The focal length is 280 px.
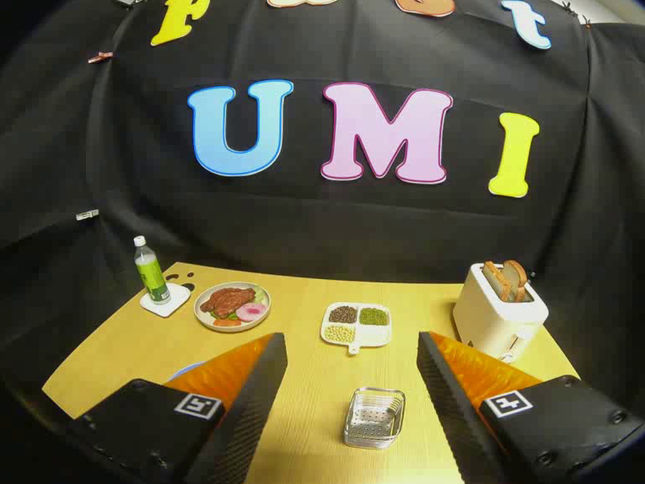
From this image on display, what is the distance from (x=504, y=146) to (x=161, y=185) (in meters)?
1.194

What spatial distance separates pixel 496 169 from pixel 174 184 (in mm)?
1090

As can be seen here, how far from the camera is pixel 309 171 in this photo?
802 millimetres

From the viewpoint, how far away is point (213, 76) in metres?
0.703

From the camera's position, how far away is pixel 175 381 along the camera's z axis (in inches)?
3.57

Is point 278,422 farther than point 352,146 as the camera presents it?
No

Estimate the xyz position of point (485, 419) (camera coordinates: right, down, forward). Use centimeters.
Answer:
(4.9, 6.8, 5.9)

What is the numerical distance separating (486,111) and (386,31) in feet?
1.405

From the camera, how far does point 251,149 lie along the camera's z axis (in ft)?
2.605

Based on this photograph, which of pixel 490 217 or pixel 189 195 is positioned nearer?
pixel 490 217

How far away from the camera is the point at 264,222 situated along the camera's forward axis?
0.889m

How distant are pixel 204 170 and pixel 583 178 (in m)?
1.348

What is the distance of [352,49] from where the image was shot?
62.7cm

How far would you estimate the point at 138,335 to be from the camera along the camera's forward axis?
1.850ft

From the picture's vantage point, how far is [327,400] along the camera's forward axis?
422mm

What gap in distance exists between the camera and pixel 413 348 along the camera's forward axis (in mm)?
539

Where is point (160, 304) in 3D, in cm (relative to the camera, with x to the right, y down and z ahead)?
(-48.1, 21.3, 69.6)

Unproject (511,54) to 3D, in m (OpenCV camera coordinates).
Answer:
(0.596, -0.713, 0.532)

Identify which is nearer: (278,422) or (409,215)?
(278,422)

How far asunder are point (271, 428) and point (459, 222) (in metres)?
0.816

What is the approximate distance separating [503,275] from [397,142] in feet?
1.679
